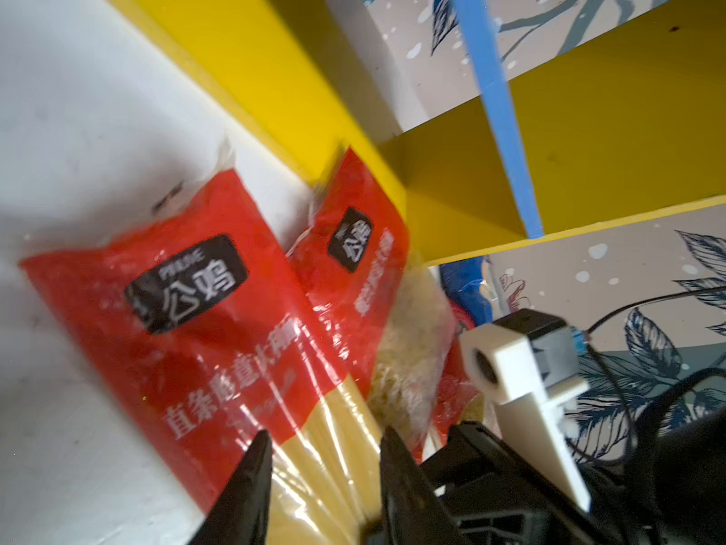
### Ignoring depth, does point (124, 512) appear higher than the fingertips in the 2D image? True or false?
False.

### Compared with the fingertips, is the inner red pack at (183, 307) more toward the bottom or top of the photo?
Top.

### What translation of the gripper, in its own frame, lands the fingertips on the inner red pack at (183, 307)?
0.051 metres left, 0.024 metres up, 0.033 metres forward.

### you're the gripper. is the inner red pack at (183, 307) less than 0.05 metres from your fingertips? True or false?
False.

